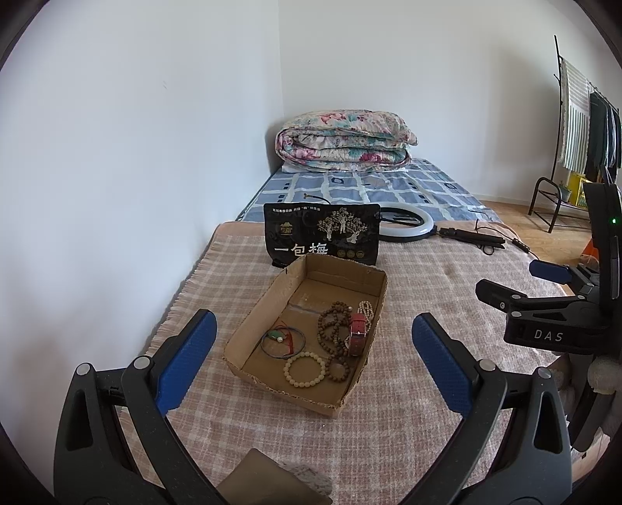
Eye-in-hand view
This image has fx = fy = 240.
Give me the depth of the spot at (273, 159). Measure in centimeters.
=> About 130.0 centimeters.
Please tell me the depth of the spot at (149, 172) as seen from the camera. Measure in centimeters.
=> It's roughly 37.0 centimeters from the lens.
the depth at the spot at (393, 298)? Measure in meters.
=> The camera is 0.432 meters from the spot at (393, 298).
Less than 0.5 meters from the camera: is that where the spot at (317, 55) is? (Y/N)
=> N
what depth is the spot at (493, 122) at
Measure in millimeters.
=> 1308 millimeters, roughly.
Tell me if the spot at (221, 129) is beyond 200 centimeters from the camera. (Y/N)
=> N
